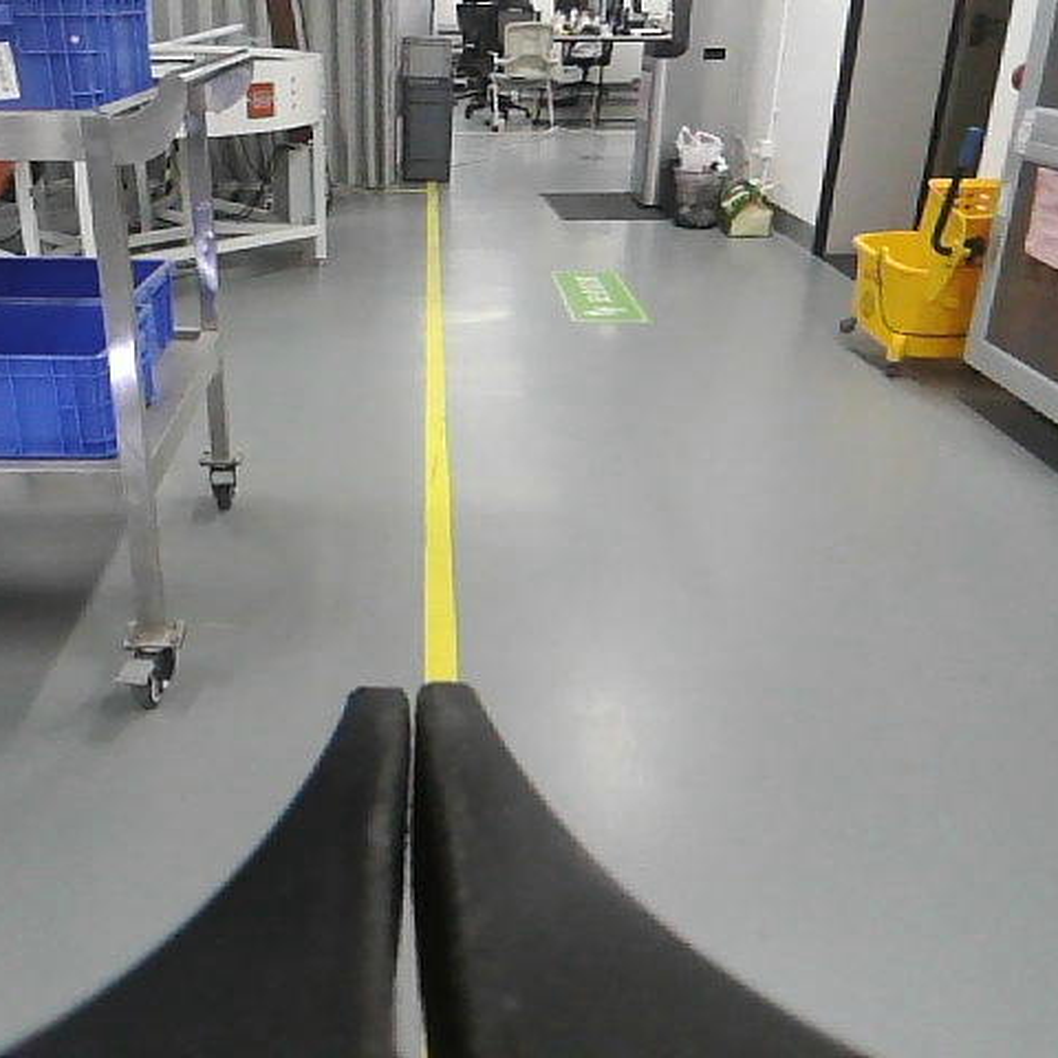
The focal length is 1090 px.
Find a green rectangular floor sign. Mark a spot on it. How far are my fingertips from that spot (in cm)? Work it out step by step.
Where the fingertips would meet: pixel (411, 769), depth ≈ 12.0 cm
Green rectangular floor sign: pixel (598, 296), depth ≈ 419.8 cm
Ahead = object depth - fingertip depth = 419.8 - 12.0 = 407.8 cm
Right of the fingertips ≈ 72.2 cm
Down from the fingertips ≈ -80.3 cm
Total distance = √(ahead² + right² + down²) = √(407.8² + 72.2² + (-80.3)²) = 421.9 cm
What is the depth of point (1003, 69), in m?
3.256
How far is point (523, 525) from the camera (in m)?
2.372
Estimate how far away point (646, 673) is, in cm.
184.8
